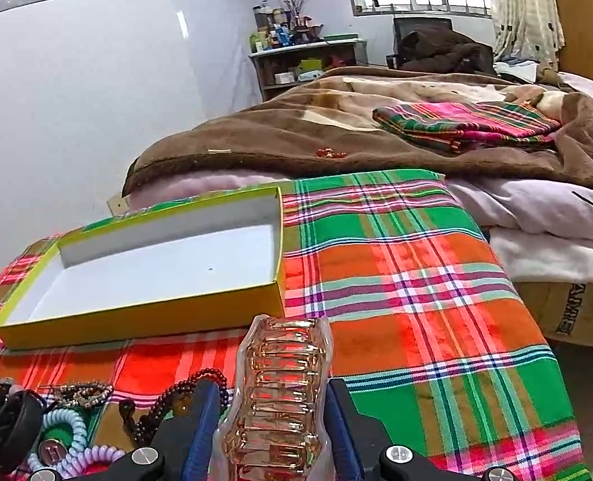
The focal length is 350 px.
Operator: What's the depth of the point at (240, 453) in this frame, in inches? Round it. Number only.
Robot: 4
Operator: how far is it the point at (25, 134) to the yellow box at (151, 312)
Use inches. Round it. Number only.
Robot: 42
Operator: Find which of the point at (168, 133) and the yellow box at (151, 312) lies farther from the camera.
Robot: point at (168, 133)
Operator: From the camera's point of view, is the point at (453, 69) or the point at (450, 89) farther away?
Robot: point at (453, 69)
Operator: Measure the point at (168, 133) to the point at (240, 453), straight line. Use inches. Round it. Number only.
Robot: 64
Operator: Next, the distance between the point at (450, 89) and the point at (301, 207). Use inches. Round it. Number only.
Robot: 50
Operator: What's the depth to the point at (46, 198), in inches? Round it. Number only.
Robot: 37
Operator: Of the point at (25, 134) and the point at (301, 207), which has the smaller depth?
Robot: point at (301, 207)
